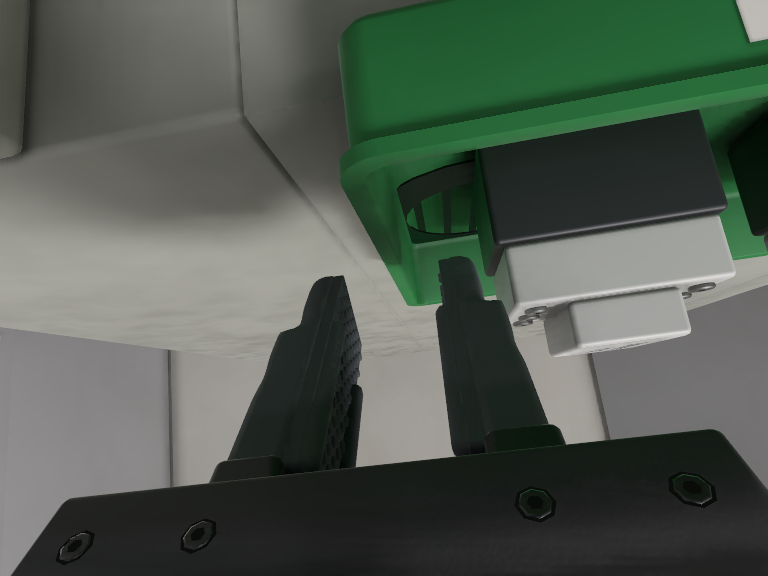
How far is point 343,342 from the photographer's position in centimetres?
12.0

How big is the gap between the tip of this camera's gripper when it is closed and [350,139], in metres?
0.06

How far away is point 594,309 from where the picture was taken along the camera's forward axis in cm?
15.4

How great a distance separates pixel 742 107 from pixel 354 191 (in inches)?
6.12

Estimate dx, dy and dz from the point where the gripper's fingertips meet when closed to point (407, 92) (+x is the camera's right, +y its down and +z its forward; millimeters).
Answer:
(1, -49, -49)

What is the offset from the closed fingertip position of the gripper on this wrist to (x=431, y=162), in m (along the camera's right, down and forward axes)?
(0.014, -0.054, 0.031)

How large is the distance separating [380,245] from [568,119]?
0.251ft

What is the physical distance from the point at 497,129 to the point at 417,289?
180mm

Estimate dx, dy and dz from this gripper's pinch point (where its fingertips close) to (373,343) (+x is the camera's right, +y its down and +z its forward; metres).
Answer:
(-0.022, 0.089, 0.649)

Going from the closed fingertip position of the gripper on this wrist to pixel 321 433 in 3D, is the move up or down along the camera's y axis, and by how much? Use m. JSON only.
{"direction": "down", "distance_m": 0.023}

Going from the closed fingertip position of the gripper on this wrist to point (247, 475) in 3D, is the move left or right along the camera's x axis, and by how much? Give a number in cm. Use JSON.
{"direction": "left", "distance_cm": 2.8}

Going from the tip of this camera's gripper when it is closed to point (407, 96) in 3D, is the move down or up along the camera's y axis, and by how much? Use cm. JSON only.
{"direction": "up", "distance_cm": 4.8}

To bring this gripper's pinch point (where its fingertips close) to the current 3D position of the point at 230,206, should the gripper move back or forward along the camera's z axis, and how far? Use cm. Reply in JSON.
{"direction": "forward", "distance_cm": 5.4}

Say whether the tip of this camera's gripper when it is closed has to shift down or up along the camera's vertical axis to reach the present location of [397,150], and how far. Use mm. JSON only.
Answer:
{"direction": "up", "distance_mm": 34}

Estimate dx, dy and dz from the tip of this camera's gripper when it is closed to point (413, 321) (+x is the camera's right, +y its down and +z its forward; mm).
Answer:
(34, 38, 457)

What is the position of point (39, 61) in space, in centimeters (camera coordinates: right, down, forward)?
(-11.8, -7.8, 16.1)

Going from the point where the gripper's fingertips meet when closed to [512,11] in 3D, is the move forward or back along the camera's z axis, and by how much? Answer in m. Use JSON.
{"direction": "back", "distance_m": 0.049}

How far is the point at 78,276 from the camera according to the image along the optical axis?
0.899 feet

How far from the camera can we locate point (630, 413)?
1332mm

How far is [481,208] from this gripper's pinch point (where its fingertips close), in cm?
5.7
